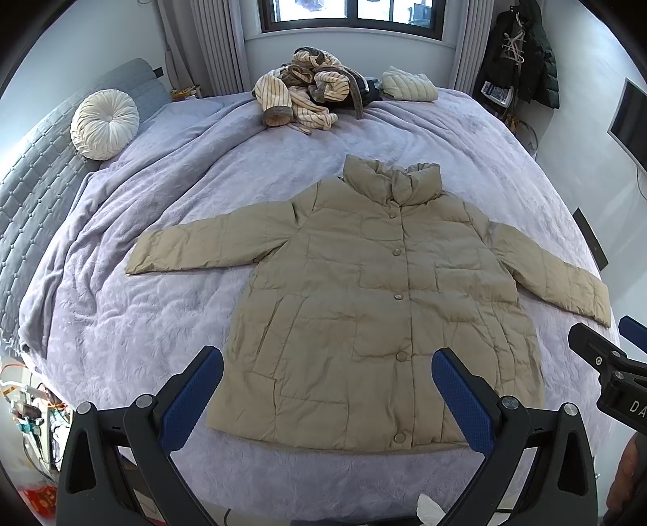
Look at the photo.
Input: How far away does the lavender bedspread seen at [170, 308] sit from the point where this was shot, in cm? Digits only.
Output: 42.7
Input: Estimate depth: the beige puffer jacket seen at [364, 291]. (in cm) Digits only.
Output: 40.0
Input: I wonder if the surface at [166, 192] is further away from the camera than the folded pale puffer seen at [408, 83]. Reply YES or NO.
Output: NO
